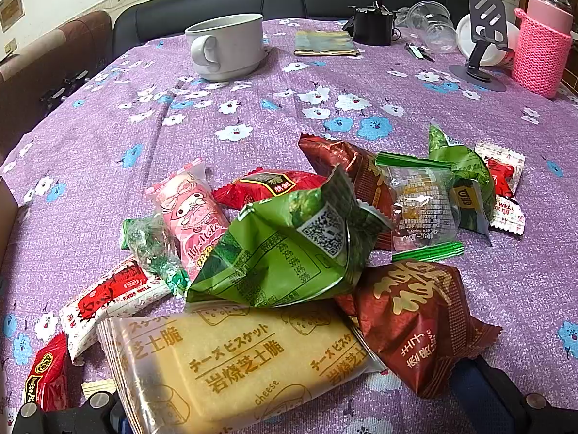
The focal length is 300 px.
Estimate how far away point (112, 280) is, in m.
0.12
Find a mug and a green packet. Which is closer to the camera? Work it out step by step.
Mug: pixel (226, 47), depth ≈ 23.3 cm
Green packet: pixel (299, 246), depth ≈ 8.3 cm
Depths: 8.3 < 23.3
Closer to the camera: green packet
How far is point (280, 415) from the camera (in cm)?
9.7
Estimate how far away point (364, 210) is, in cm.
8.9
